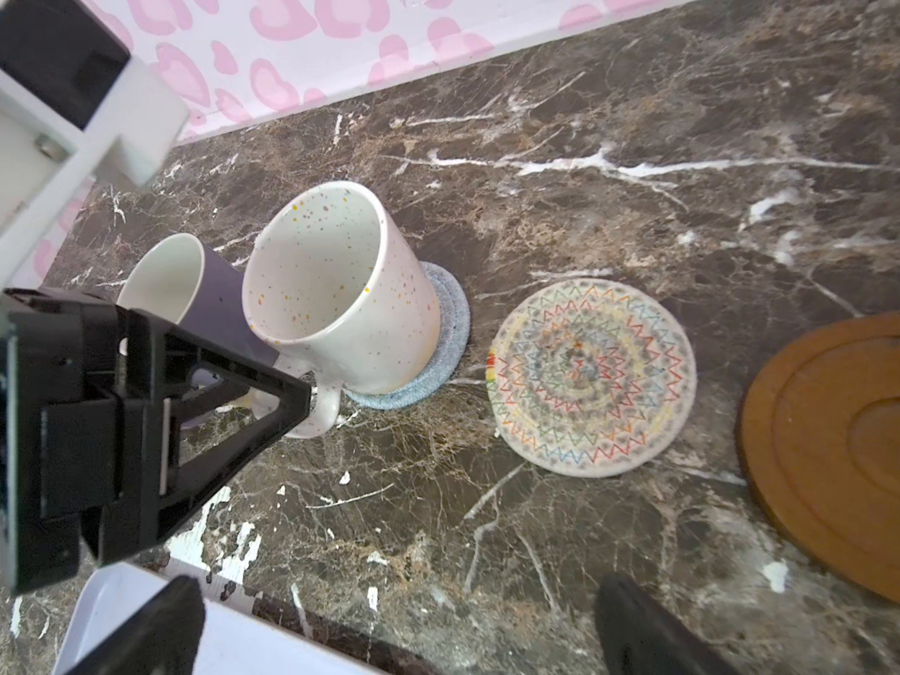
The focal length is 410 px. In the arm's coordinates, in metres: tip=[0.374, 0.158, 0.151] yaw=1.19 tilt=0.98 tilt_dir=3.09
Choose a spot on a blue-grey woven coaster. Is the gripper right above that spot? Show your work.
Blue-grey woven coaster: at (450, 313)
Going straight down, the gripper lands at: (512, 580)
Error right in the image ≈ -0.021 m
Error up in the image ≈ 0.150 m
Image right, in the arm's axes = (cos(yaw), sin(yaw)) = (cos(1.19), sin(1.19)) = (0.372, 0.928)
Image up, in the arm's axes = (-sin(yaw), cos(yaw)) = (-0.928, 0.372)
Move = error right * image right + error up * image up = -0.021 * (0.372, 0.928) + 0.150 * (-0.928, 0.372) = (-0.147, 0.036) m
New position = tip + move = (0.374, 0.158) + (-0.147, 0.036) = (0.227, 0.194) m
Distance to move = sqrt((-0.147)^2 + 0.036^2) = 0.151 m
Lined up (within 0.02 m)? 0.151 >= 0.02, so no
